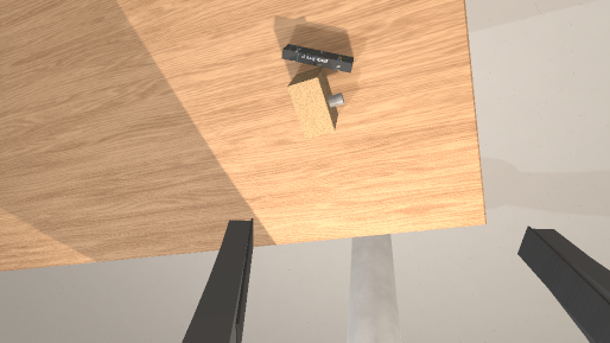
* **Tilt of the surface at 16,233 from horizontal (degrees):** 0°
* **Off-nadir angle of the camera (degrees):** 30°
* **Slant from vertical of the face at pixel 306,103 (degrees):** 90°
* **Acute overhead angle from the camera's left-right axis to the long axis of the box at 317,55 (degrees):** 11°
